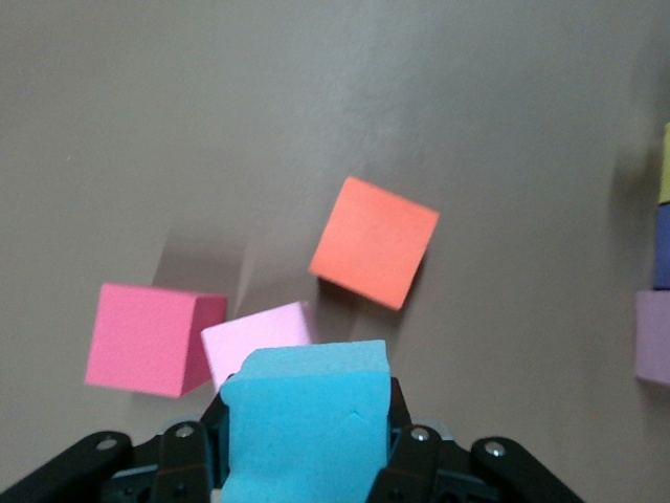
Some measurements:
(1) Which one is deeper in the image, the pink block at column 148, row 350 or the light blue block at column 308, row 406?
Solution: pink block
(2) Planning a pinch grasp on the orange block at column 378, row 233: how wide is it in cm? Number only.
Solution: 5.9
